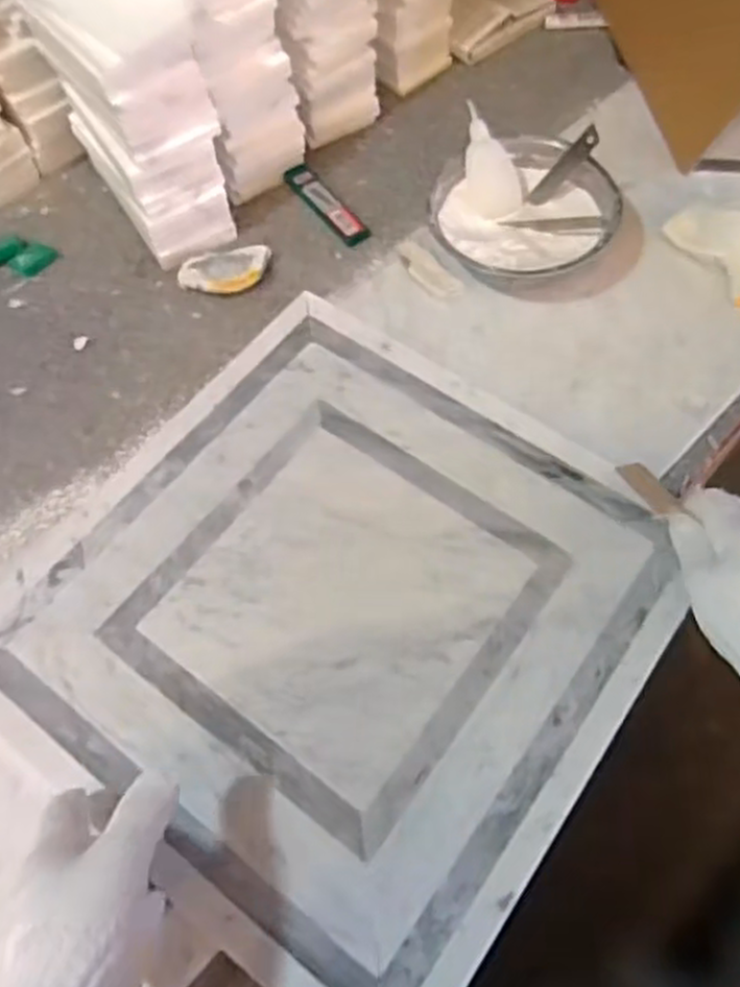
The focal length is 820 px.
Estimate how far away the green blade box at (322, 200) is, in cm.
76.9
